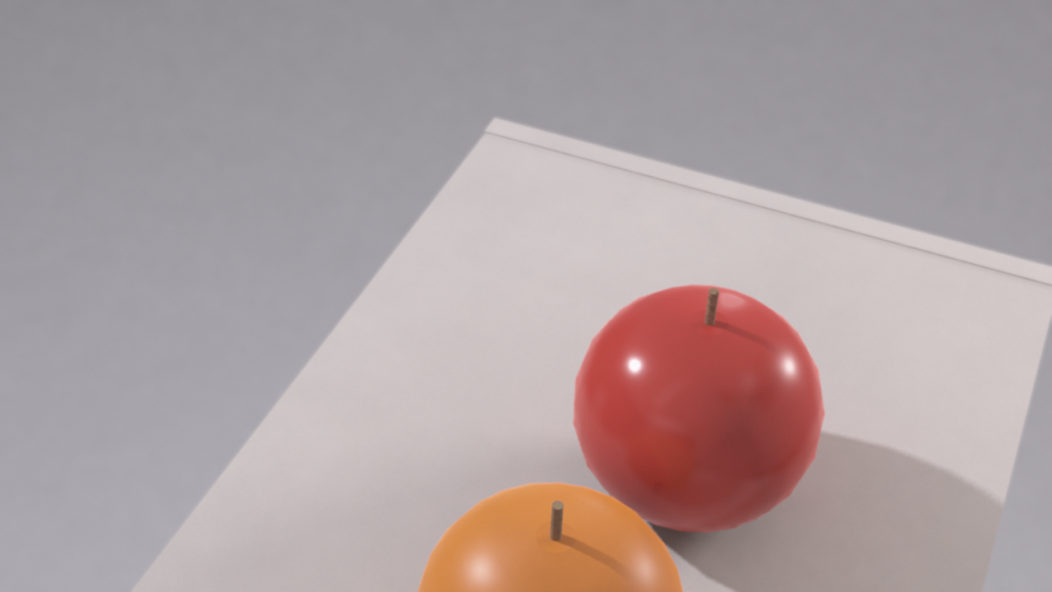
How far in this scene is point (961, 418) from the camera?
44.1 centimetres

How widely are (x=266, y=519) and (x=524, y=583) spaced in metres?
0.10

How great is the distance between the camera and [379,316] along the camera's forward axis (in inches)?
18.37

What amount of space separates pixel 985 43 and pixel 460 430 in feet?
8.46

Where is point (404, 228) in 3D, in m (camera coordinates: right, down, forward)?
(-0.184, -0.103, 2.372)

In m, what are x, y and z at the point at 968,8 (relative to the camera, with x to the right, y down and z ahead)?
(0.824, -0.535, 2.908)

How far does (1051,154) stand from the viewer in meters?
2.56

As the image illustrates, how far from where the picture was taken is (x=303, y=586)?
0.39 m

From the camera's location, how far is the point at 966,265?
0.49 meters

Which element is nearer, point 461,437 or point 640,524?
point 640,524

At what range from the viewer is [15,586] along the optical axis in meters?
1.84

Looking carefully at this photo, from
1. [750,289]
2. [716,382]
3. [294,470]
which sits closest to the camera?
[716,382]

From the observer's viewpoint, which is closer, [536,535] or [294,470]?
[536,535]

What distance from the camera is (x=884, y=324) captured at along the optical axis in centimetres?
47.0

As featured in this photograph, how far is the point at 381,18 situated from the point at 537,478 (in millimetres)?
2479

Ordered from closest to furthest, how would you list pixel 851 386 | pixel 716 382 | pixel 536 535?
pixel 536 535, pixel 716 382, pixel 851 386

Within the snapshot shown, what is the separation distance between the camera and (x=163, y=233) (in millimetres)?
2345

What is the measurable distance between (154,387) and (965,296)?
1.74 m

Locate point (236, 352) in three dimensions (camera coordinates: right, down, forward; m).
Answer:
(-0.400, 0.078, 2.156)

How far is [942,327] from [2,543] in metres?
1.64

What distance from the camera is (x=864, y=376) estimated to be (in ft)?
1.49

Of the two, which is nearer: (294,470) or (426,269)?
(294,470)

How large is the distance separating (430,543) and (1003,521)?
1698 mm
